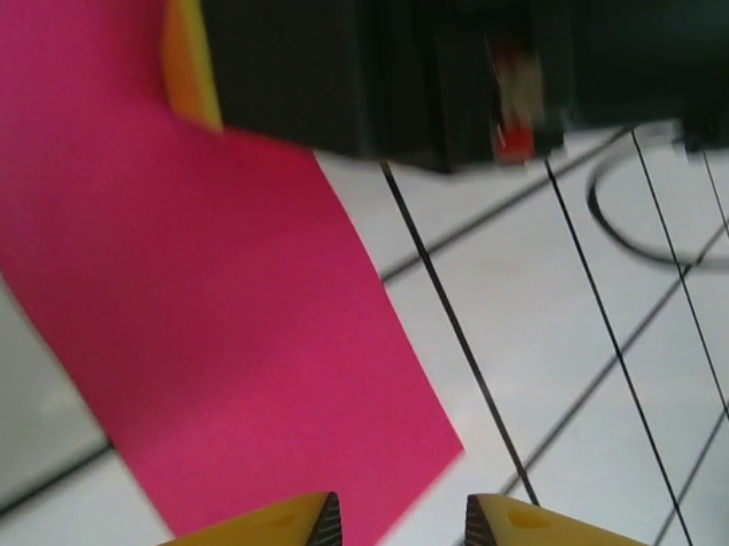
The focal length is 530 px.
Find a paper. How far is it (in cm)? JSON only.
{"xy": [213, 336], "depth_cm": 14.7}
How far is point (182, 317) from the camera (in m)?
0.14
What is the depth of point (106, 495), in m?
0.13
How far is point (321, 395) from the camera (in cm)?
16.6
